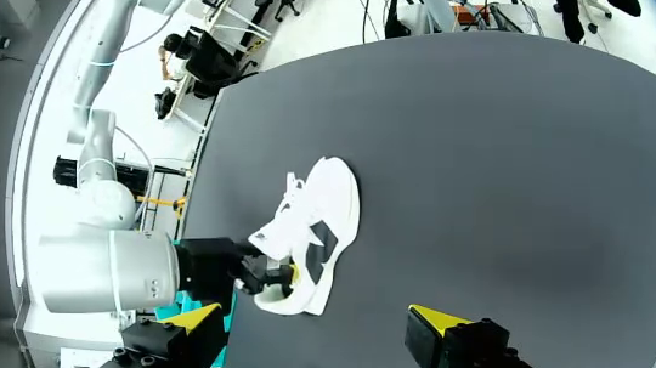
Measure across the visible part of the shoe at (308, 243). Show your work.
Actual span ≈ 28.8 cm
Opposite edges: (278, 313), (344, 163)
Span in pixels = √((344 − 278)² + (313 − 163)²) = 164 px
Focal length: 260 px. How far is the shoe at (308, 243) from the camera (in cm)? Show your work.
Depth = focal length × actual span ÷ span in pixels = 260 × 28.8 ÷ 164 = 45.7 cm
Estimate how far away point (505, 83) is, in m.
0.273
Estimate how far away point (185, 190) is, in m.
3.096
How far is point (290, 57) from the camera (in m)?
2.170
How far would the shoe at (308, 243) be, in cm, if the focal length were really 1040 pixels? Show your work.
Depth = focal length × actual span ÷ span in pixels = 1040 × 28.8 ÷ 164 = 182.6 cm
